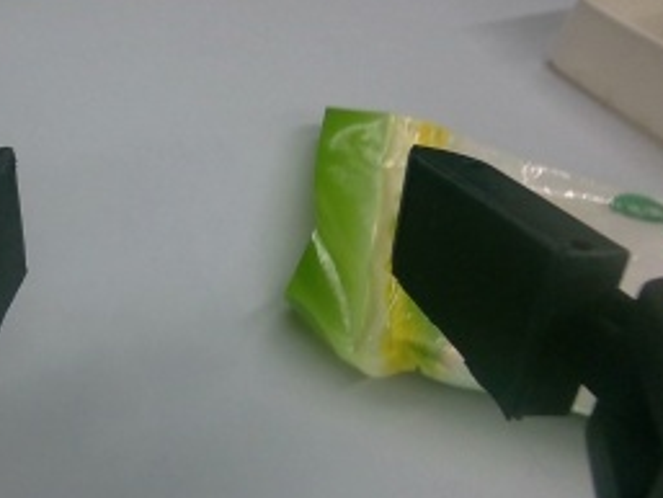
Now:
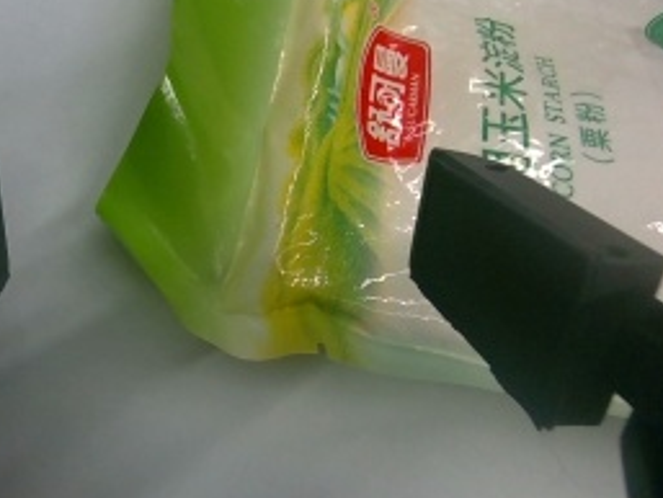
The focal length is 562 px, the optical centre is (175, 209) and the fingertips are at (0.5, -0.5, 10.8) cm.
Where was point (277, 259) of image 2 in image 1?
[387, 324]
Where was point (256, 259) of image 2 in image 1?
[378, 322]
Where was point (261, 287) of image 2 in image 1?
[379, 338]
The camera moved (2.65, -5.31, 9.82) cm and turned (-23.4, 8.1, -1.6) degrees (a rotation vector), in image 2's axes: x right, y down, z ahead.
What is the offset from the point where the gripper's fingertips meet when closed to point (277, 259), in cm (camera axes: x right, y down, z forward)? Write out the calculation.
Same point in image 1: (387, 324)
Lens distortion: small
With the camera's turn undone = (387, 324) rotated by (23.4, -8.1, 1.6) degrees = (299, 96)
Shift in y = 96 - 259 = -163 px
Pixels from centre = 96 - 209 = -113 px
Depth = (focal length * move down - pixels from centre * move ahead) / shift = (562 * (-5.31) - (-113) * 9.82) / (-163) = (-2984.22 - (-1109.66)) / (-163) = -1874.56 / (-163) = 11.5 cm
Right of the camera = (x - centre x) * depth / focal length = (277 - 175) * 11.5 / 562 = 2.1 cm
Down from the camera = (y - centre y) * depth / focal length = (259 - 209) * 11.5 / 562 = 1.0 cm
From the fingertips = (right, down, depth) - fingertips = (2.1, 1.0, 11.5) - (0.5, -0.5, 10.8) = (1.6, 1.5, 0.7) cm
Would closing now pinch that exact spot? maybe
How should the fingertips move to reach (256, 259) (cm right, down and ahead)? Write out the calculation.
Same point in image 1: (378, 322)
Lens distortion: small
With the camera's turn undone = (378, 322) rotated by (23.4, -8.1, 1.6) degrees = (291, 93)
Shift in y = 93 - 259 = -166 px
Pixels from centre = 93 - 209 = -116 px
Depth = (focal length * move down - pixels from centre * move ahead) / shift = (562 * (-5.31) - (-116) * 9.82) / (-166) = (-2984.22 - (-1139.12)) / (-166) = -1845.1 / (-166) = 11.1 cm
Right of the camera = (x - centre x) * depth / focal length = (256 - 175) * 11.1 / 562 = 1.6 cm
Down from the camera = (y - centre y) * depth / focal length = (259 - 209) * 11.1 / 562 = 1.0 cm
From the fingertips = (right, down, depth) - fingertips = (1.6, 1.0, 11.1) - (0.5, -0.5, 10.8) = (1.1, 1.5, 0.3) cm
Would closing now pinch that exact spot? maybe
